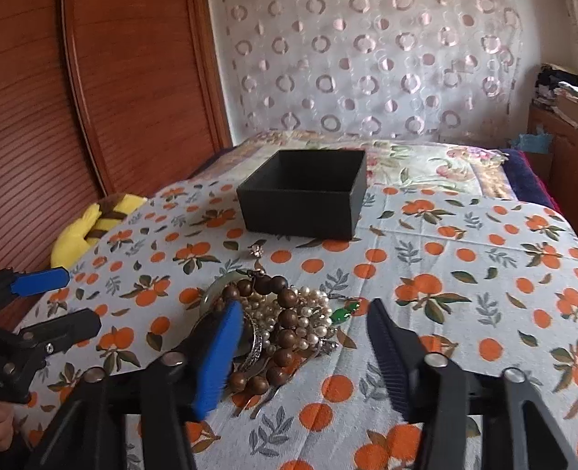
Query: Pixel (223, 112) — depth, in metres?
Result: 2.244
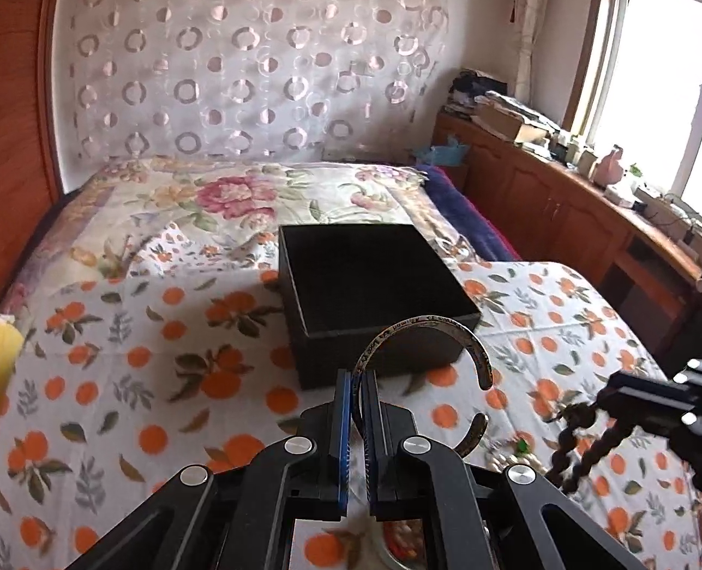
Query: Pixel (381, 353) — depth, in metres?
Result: 0.218
